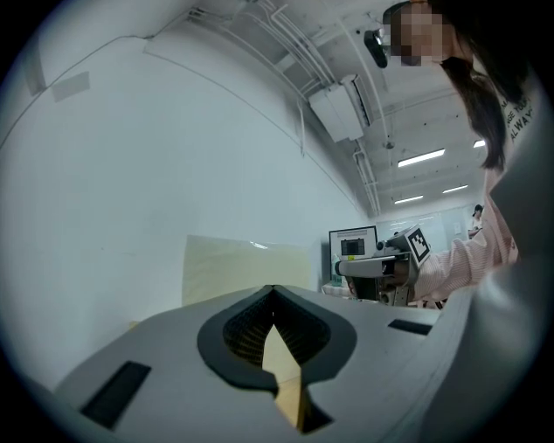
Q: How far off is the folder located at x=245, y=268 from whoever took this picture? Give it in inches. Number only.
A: 8.2
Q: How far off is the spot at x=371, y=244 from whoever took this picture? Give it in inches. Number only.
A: 37.1
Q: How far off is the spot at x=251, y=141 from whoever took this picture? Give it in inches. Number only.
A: 31.5
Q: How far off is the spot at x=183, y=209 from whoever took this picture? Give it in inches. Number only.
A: 18.1
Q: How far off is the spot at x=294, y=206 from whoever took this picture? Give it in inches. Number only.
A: 41.0
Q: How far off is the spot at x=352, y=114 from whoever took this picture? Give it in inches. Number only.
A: 57.7
